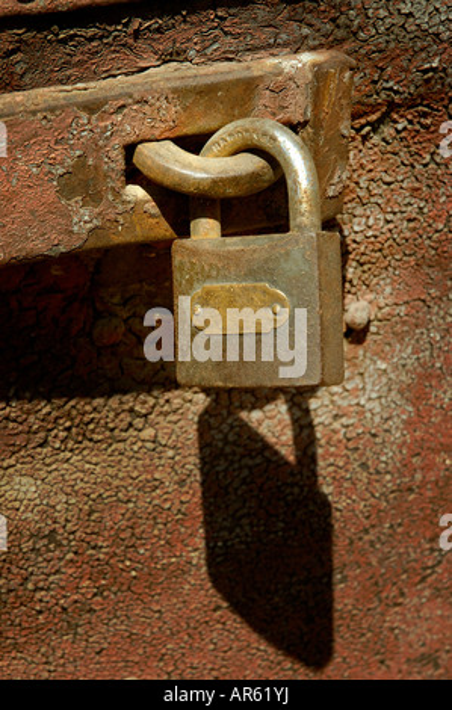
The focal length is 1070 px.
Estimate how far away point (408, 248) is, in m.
0.389
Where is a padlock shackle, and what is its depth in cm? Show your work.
Location: (284, 157)
Edge pixels: (201, 153), (318, 186)
Apparent span = √((318 - 201)² + (186 - 153)²) = 122 px
Physical span ≈ 3.6 cm
Depth = focal length · physical span / apparent span = 1070 · 3.6 / 122 = 31.6 cm
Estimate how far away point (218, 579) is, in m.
0.416
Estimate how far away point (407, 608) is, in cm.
42.1
